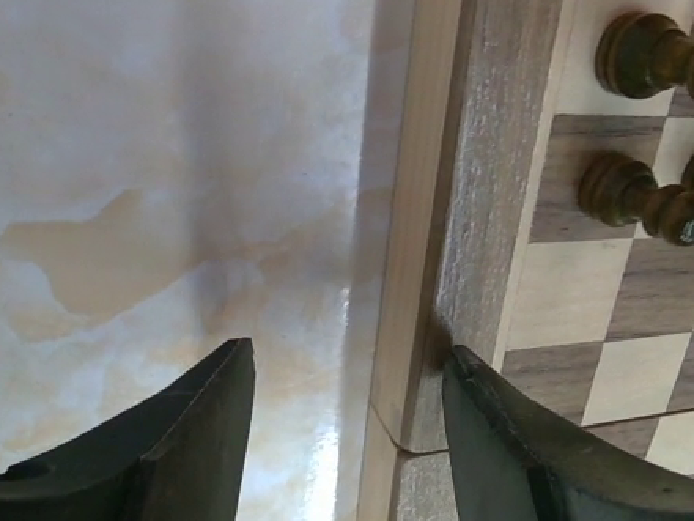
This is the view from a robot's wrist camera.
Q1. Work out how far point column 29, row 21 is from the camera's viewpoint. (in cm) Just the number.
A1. 11.8

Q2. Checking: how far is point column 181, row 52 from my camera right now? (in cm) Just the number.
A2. 12.9

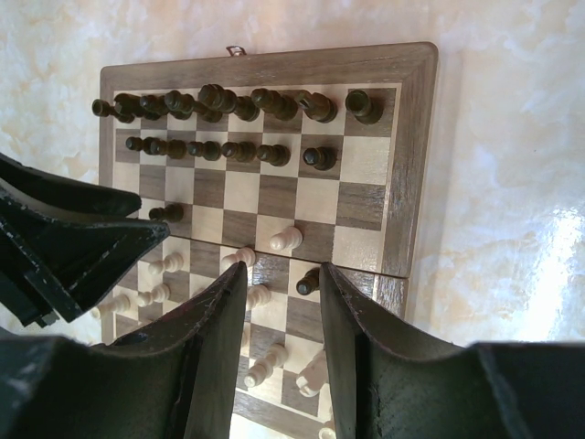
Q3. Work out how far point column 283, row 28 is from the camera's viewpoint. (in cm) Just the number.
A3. 27.2

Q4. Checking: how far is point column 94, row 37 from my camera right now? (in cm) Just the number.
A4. 35.7

